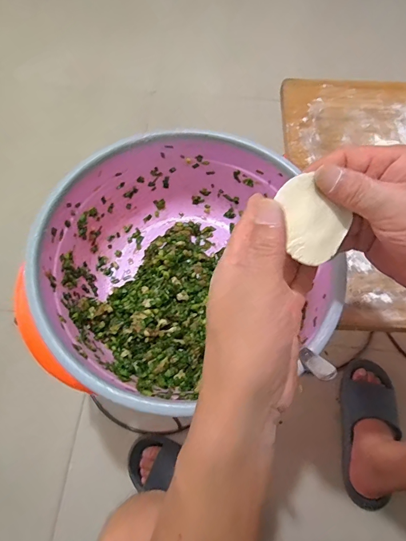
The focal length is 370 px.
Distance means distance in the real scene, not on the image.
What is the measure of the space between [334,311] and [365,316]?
10.2 centimetres

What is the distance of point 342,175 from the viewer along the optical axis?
24.7 centimetres

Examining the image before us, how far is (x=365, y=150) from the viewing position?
250 mm

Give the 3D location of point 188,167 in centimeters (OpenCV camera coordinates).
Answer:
(-1.7, -12.3, 43.9)

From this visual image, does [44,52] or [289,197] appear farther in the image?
[44,52]

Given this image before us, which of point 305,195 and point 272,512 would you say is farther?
point 272,512

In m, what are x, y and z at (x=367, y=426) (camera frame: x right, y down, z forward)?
(0.323, 0.306, 0.719)

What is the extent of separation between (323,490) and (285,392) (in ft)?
2.18

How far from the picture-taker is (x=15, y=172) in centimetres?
124.9

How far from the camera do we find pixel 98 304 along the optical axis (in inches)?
16.07

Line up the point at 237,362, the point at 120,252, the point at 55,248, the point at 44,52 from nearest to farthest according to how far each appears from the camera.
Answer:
the point at 237,362 → the point at 55,248 → the point at 120,252 → the point at 44,52

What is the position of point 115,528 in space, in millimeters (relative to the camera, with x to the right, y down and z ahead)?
(-76, 225, 319)

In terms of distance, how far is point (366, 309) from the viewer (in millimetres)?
406

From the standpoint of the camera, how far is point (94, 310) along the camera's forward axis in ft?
1.31

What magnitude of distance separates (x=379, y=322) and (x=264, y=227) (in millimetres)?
257

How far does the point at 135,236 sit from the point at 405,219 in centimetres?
31.7

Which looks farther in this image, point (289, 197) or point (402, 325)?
point (402, 325)

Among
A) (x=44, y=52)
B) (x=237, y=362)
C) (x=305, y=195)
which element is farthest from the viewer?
(x=44, y=52)

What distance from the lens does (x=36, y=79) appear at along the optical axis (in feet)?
4.48

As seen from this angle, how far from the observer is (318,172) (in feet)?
0.82

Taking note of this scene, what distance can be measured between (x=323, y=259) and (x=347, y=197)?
0.04 metres

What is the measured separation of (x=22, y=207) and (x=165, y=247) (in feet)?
3.20

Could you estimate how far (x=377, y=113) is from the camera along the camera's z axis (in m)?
0.53
